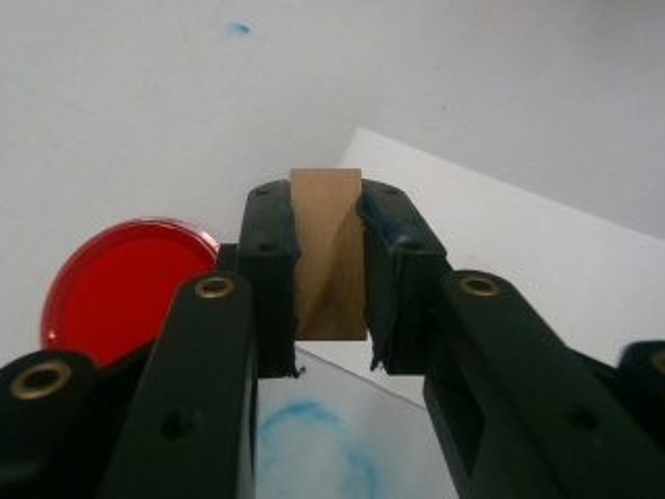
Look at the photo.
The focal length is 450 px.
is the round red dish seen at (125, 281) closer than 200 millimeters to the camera Yep.
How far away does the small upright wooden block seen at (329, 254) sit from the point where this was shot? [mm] 101 millimeters.
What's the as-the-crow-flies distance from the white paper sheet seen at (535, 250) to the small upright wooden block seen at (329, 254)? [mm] 119 millimeters.
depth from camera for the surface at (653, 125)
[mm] 205 millimeters.
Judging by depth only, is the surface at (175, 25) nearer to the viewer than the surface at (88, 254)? Nope.
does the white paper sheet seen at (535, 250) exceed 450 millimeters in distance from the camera Nope.
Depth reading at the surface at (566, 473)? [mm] 47 millimeters.
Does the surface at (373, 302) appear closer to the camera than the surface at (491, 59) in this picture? Yep.
